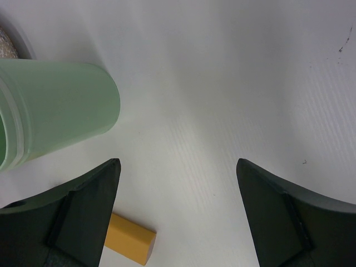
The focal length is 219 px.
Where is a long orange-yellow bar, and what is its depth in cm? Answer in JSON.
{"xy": [130, 239], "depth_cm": 32.9}
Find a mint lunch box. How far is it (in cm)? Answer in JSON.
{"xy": [55, 111], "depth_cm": 20.8}
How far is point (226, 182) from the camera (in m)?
0.284
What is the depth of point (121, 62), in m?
0.288
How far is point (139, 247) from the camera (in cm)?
32.6
